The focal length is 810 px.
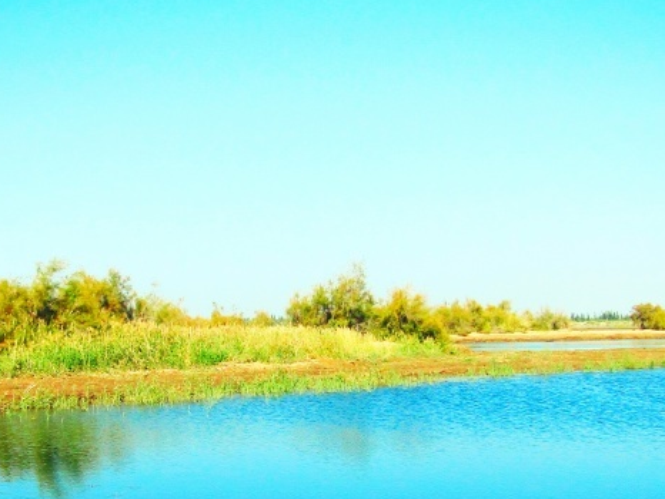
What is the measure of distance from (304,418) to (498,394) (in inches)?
301

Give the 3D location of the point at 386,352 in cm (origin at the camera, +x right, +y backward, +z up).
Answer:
(260, -3910, -512)

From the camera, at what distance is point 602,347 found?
51.7m

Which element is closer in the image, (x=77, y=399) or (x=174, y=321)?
(x=77, y=399)

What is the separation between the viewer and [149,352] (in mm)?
30283

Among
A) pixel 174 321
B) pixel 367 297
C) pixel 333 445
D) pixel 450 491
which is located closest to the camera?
pixel 450 491

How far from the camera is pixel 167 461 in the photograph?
545 inches

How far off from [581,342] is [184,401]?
4359cm

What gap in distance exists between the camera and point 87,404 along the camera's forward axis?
21984 mm

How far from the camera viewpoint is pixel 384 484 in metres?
11.9

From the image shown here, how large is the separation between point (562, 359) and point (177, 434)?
24713 mm

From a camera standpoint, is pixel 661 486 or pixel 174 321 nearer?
pixel 661 486

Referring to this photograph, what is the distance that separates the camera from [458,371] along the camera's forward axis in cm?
3170

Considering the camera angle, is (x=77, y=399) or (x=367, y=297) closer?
(x=77, y=399)

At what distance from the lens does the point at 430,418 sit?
19.3m

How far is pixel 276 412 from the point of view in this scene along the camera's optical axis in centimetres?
2037

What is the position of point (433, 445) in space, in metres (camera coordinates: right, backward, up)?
(1.94, -15.34, -3.81)

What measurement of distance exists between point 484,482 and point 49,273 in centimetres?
2658

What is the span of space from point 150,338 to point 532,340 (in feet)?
140

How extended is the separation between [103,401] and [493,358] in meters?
21.3

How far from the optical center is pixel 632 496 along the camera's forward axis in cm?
1084

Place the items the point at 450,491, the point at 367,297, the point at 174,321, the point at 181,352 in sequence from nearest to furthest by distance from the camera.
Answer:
the point at 450,491 < the point at 181,352 < the point at 174,321 < the point at 367,297

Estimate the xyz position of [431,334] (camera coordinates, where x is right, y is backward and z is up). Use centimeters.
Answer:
(573, -4673, -504)
